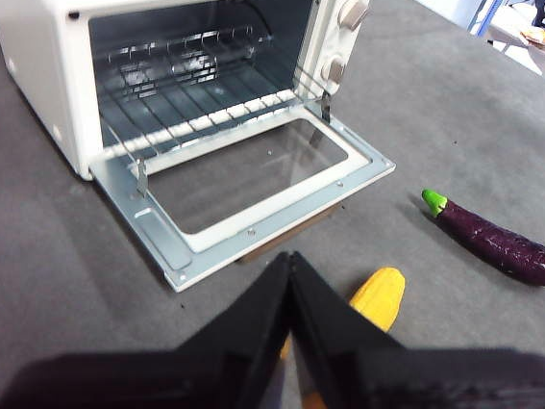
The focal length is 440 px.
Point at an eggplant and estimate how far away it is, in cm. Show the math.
Location: (519, 257)
Opposite edges: (482, 259), (498, 226)
Span in pixels = √((498 − 482)² + (259 − 226)²) = 37 px
Real span ≈ 4.1 cm
Distance from the camera = focal length × real span / span in pixels = 440 × 4.1 / 37 = 48.8 cm
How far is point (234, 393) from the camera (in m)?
0.063
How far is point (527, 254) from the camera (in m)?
0.471
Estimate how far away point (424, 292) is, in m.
0.452
